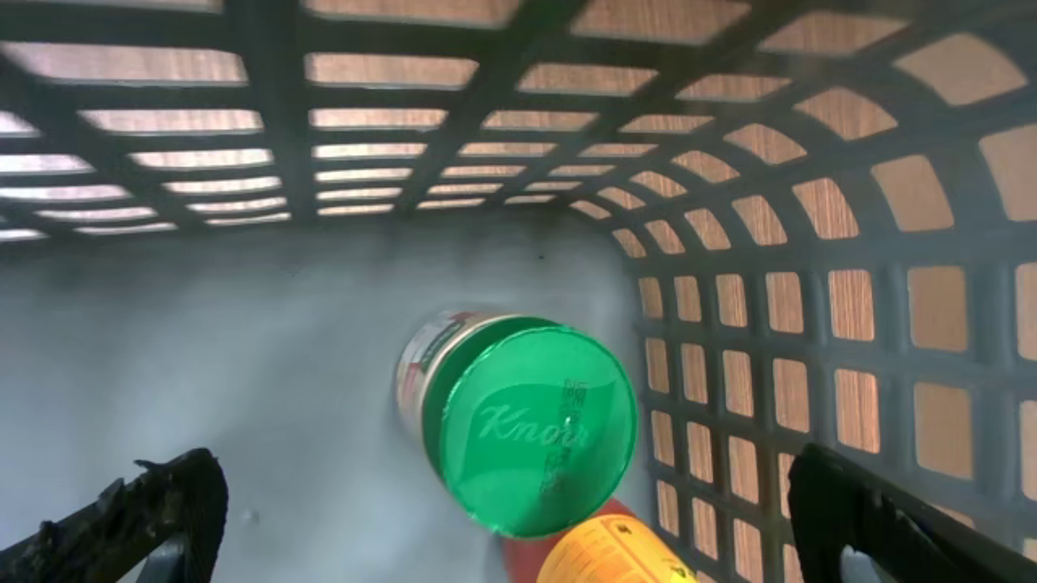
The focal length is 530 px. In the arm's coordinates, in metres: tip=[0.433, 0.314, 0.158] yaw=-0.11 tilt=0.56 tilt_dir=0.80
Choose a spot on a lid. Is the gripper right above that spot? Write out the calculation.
Lid: at (538, 428)
Where the gripper would land: (440, 406)
Error right in the picture ≈ 0.028 m
Error up in the picture ≈ -0.008 m
Picture right, in the arm's axes = (cos(yaw), sin(yaw)) = (cos(-0.11), sin(-0.11)) = (0.994, -0.110)
Picture up, in the arm's axes = (-sin(yaw), cos(yaw)) = (0.110, 0.994)
Move = error right × picture right + error up × picture up = 0.028 × (0.994, -0.110) + (-0.008) × (0.110, 0.994) = (0.027, -0.011) m
Target = tip + move = (0.433, 0.314) + (0.027, -0.011) = (0.460, 0.303) m
Length of the move = √(0.027² + (-0.011)²) = 0.029 m
Lined up (within 0.02 m)? 0.029 ≥ 0.02, so no
